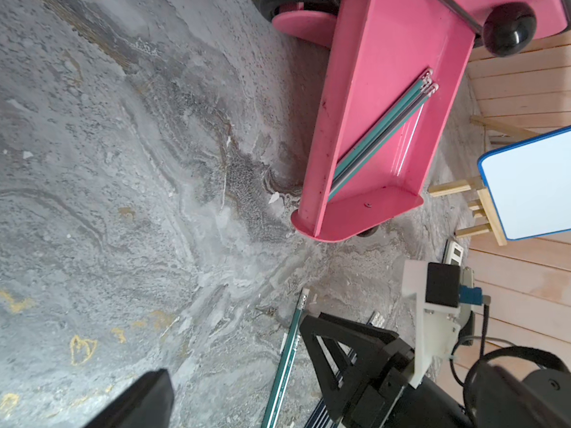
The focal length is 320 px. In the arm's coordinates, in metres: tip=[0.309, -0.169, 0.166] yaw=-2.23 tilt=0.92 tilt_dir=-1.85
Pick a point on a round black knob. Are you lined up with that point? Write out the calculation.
Round black knob: pixel (509, 28)
Spot straight below the gripper: (121, 261)
Error right in the picture ~ 0.171 m
Error up in the picture ~ 0.127 m
Picture right, in the arm's axes = (cos(yaw), sin(yaw)) = (cos(-2.23), sin(-2.23)) = (-0.612, -0.790)
Picture up, in the arm's axes = (-sin(yaw), cos(yaw)) = (0.790, -0.612)
Move = error right * picture right + error up * picture up = 0.171 * (-0.612, -0.790) + 0.127 * (0.790, -0.612) = (-0.004, -0.213) m
New position = tip + move = (0.309, -0.169) + (-0.004, -0.213) = (0.305, -0.382) m
Length of the move = sqrt((-0.004)**2 + (-0.213)**2) = 0.213 m
Lined up (within 0.02 m)? 0.213 >= 0.02, so no
